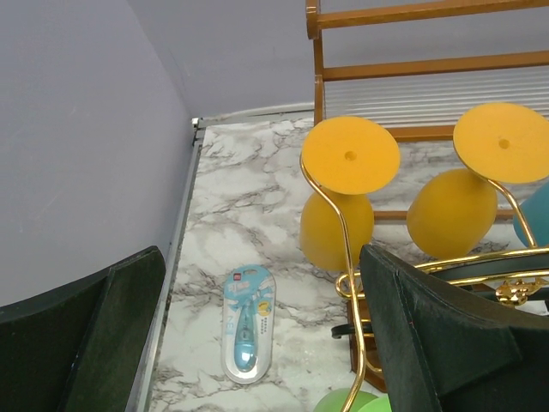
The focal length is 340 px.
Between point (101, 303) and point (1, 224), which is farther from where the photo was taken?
point (1, 224)

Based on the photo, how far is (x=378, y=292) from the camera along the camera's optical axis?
12.5cm

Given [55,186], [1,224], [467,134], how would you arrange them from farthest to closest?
[55,186] → [1,224] → [467,134]

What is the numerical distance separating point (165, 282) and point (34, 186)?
0.860 ft

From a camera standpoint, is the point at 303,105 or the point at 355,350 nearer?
the point at 355,350

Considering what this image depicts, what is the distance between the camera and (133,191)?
0.512 m

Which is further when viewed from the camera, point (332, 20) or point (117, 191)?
point (117, 191)

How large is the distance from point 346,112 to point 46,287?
1.703 ft

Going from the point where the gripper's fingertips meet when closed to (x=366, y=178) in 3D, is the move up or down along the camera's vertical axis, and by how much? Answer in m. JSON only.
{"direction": "up", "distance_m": 0.043}

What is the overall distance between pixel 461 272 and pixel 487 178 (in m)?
0.081

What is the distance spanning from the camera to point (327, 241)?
0.341m

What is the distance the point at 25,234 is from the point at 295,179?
1.325ft

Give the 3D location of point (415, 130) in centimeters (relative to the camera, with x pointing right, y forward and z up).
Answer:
(17.3, 42.0, 10.1)

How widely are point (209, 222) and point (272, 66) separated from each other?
31.5 centimetres

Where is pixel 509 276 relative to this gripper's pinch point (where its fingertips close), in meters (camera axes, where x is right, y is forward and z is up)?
(0.144, 0.047, -0.021)

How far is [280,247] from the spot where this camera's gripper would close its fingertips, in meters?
0.398

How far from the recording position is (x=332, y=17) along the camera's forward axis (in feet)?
1.120

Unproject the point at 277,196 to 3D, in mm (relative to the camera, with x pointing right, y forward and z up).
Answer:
(0, 596, 25)

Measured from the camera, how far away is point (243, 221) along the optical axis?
580 millimetres

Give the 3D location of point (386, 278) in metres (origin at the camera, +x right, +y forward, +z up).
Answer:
(0.038, 0.117, -0.024)

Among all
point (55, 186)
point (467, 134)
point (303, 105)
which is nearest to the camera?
point (467, 134)

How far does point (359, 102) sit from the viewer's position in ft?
1.901

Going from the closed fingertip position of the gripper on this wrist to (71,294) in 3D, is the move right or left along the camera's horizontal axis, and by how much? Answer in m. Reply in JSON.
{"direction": "left", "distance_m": 0.047}

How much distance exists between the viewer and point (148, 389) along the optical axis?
470 mm

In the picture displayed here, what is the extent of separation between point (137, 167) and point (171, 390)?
332mm

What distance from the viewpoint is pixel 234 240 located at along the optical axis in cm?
56.4

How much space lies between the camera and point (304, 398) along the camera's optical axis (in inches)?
17.03
